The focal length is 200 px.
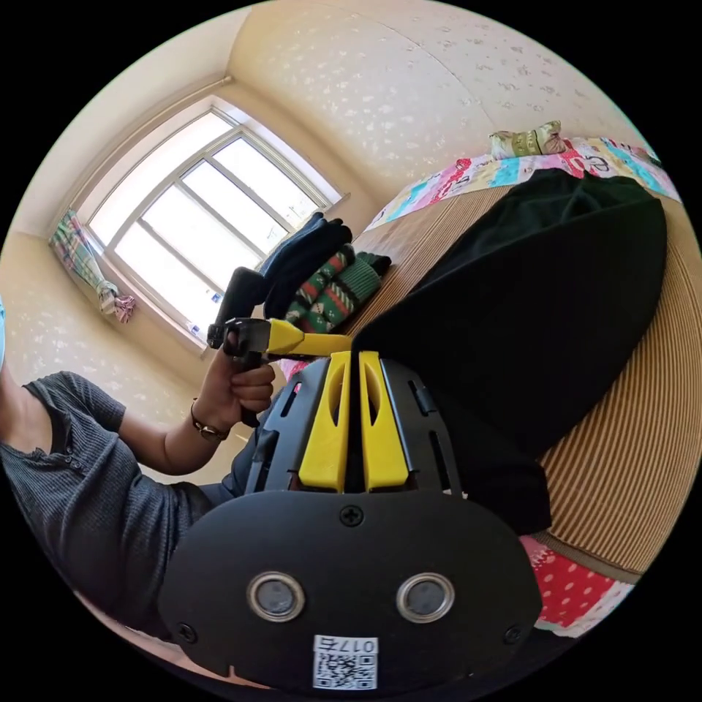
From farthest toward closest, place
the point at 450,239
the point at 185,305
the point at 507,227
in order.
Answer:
the point at 185,305 → the point at 450,239 → the point at 507,227

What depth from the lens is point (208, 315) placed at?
56.71 inches

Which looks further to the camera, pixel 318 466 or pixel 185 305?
pixel 185 305

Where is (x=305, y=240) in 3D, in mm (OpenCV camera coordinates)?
(-126, -320, 502)

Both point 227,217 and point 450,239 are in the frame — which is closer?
point 450,239

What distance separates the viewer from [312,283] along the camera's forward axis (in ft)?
1.684

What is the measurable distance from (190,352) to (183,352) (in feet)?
0.208

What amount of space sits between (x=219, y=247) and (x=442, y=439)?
2001 millimetres

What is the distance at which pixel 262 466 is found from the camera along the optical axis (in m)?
0.061

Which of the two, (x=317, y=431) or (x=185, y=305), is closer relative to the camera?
(x=317, y=431)

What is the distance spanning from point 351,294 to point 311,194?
1.809 m

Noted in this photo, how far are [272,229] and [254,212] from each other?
0.808ft

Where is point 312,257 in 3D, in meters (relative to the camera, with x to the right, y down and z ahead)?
(-0.104, -0.268, 0.508)

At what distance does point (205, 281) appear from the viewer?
1.381m

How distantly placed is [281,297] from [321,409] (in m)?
0.486

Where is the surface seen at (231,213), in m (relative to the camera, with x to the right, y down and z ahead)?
(-1.057, -1.265, 1.356)

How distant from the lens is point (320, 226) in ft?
1.679

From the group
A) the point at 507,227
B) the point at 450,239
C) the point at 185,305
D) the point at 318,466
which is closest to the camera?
the point at 318,466

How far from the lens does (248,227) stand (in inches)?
57.12

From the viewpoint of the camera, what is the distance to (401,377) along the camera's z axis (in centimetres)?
9.7

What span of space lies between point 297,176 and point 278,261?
1.798 metres

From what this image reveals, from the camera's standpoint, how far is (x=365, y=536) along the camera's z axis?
39mm

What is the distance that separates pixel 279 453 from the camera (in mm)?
64
